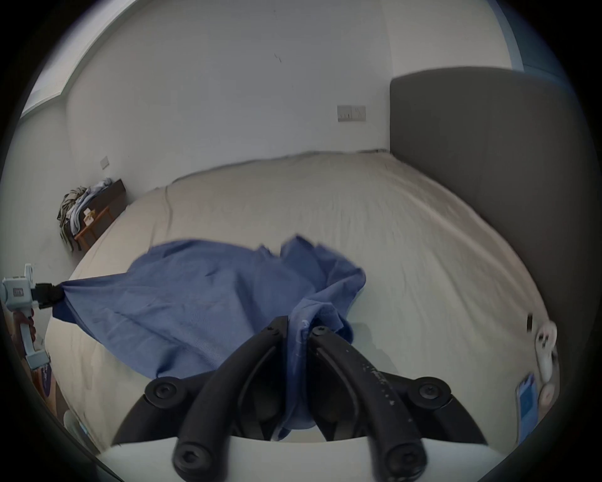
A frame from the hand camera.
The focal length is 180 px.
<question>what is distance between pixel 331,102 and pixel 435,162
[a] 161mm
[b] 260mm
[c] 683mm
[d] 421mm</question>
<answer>c</answer>
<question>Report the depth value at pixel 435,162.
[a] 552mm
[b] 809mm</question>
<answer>a</answer>
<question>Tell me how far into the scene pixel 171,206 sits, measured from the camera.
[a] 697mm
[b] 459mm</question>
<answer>a</answer>
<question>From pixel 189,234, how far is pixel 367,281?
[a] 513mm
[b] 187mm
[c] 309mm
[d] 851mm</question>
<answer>a</answer>
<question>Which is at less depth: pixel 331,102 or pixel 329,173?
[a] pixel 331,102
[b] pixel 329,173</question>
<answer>b</answer>
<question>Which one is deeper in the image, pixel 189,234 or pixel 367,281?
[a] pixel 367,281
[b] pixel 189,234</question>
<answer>b</answer>
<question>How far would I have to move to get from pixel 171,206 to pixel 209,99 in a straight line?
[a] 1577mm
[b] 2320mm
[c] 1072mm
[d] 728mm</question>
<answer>d</answer>
